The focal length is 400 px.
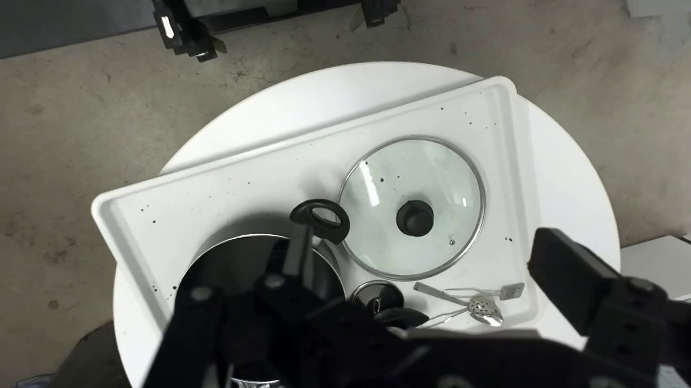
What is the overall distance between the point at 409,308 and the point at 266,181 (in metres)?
0.328

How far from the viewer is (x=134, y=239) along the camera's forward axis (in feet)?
2.087

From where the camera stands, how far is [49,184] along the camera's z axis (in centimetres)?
128.6

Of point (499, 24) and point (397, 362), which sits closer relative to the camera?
point (397, 362)

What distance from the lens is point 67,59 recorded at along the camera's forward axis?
3.869 feet

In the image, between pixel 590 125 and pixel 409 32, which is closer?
pixel 409 32

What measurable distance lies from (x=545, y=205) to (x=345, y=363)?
708 millimetres

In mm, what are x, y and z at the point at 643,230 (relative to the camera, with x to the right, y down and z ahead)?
(1172, 143, 1584)

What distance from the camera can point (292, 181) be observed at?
0.636 m

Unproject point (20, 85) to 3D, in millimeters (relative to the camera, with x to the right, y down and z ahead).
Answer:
(-956, -320, 1187)

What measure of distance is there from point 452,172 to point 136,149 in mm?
1059

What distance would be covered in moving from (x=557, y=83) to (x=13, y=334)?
209.8cm

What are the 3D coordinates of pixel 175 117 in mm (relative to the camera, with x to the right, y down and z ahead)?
(-535, -240, 1267)

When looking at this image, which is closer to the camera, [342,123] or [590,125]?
[342,123]

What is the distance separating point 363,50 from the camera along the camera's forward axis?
1.263 meters

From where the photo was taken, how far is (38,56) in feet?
3.828

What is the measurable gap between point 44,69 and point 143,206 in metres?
0.888

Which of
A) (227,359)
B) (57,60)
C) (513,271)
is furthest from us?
(57,60)

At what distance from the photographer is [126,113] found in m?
1.247

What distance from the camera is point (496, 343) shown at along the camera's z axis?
0.095 meters

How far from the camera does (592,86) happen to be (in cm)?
137.8

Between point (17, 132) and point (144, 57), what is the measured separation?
1.502 ft

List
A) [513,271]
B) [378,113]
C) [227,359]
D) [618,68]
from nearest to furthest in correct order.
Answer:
[227,359] < [378,113] < [513,271] < [618,68]
